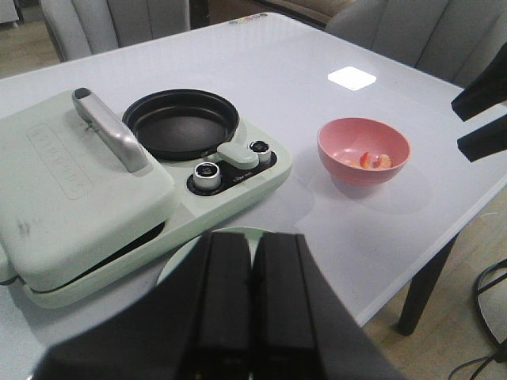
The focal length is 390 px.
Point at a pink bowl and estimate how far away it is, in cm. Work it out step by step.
Position in the image: (347, 138)
Edges: (318, 151), (410, 151)
Size in pixels = 410 − 318 = 92 px
Actual size ≈ 13.8 cm
Distance = focal length × actual size / size in pixels = 390 × 13.8 / 92 = 58.5 cm
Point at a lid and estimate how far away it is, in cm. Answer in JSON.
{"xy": [74, 206], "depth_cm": 38.7}
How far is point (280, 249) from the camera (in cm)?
10.2
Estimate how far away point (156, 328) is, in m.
0.069
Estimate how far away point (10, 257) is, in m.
0.357
